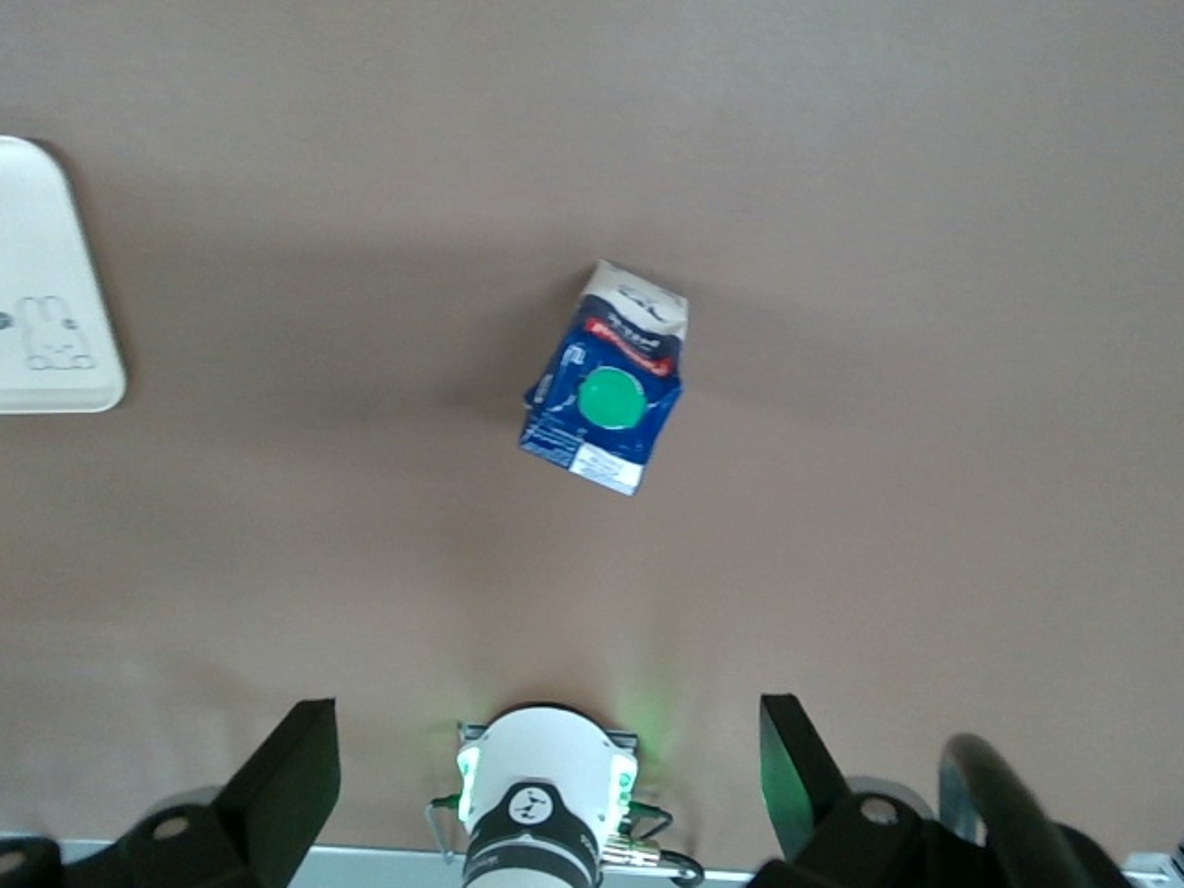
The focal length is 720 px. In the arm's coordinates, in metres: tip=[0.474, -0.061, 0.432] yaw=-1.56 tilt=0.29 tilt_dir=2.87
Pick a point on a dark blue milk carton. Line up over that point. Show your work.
Dark blue milk carton: pixel (605, 393)
Where the gripper would land: (608, 384)
Offset right in the image ≈ -0.001 m
Offset up in the image ≈ -0.005 m
Image right, in the arm's axes = (cos(yaw), sin(yaw)) = (cos(-1.56), sin(-1.56)) = (0.011, -1.000)
Image up, in the arm's axes = (-sin(yaw), cos(yaw)) = (1.000, 0.011)
Move = offset right · image right + offset up · image up = -0.001 · (0.011, -1.000) + (-0.005) · (1.000, 0.011) = (-0.005, 0.001) m
Goal = tip + move = (0.474, -0.061) + (-0.005, 0.001) = (0.469, -0.060) m
Length of the move = √((-0.005)² + 0.001²) = 0.005 m
Lined up before moving (within 0.02 m)? 0.005 < 0.02, so yes
